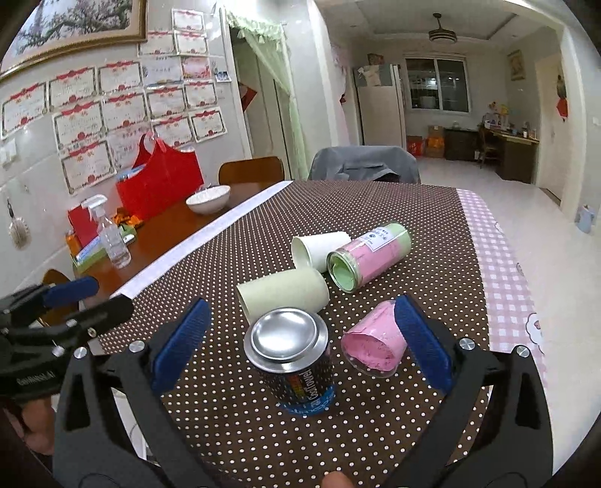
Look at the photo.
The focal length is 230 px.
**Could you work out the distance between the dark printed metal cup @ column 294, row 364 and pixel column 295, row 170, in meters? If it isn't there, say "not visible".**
The distance is about 2.59 m.

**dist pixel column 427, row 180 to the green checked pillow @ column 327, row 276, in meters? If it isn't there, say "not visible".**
not visible

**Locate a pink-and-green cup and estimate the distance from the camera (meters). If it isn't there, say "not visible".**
column 366, row 255, 0.31 m

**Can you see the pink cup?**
yes

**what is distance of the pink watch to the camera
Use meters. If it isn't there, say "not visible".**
not visible

